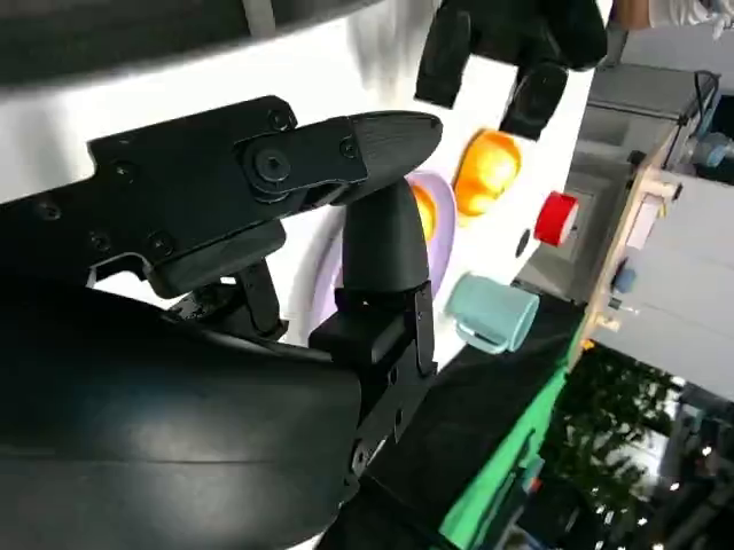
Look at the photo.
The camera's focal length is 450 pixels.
The spot at (502, 158) is at a depth of 0.5 m.
The spot at (656, 322) has a depth from the camera of 2.2 m.
Relative to the camera, the spot at (233, 63) sits at a depth of 0.2 m.
